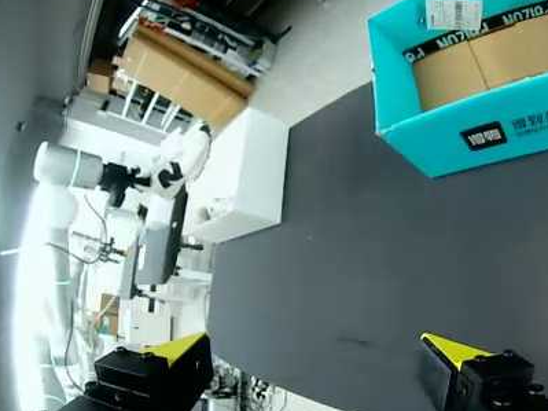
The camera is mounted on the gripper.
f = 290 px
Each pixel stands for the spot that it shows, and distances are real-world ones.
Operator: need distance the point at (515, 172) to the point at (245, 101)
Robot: I get 358.9 cm.
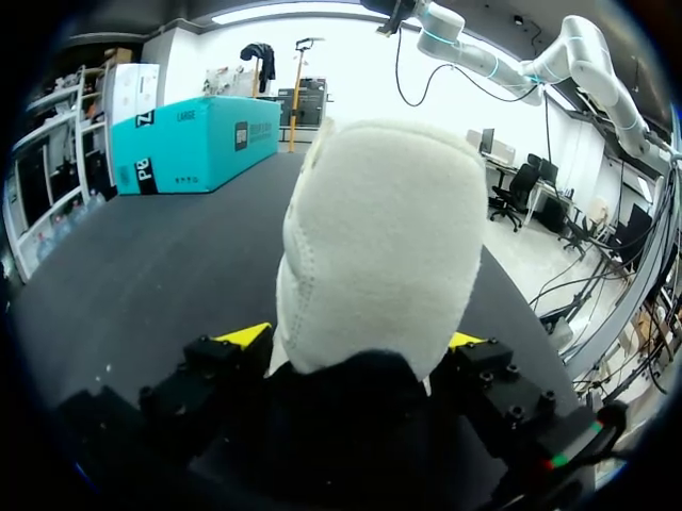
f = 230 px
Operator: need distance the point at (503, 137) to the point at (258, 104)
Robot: I get 385.5 cm.
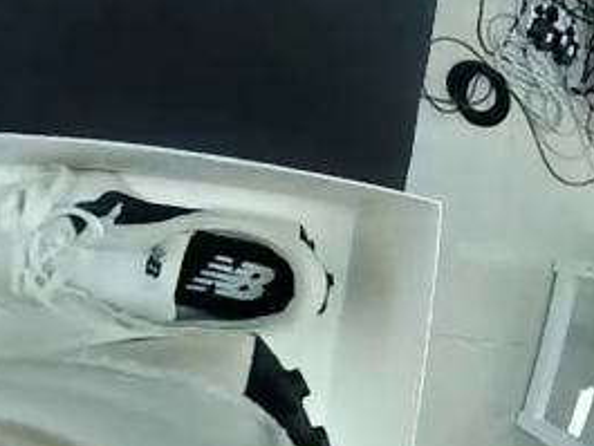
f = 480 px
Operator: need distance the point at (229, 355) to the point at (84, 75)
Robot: I get 32.6 cm.
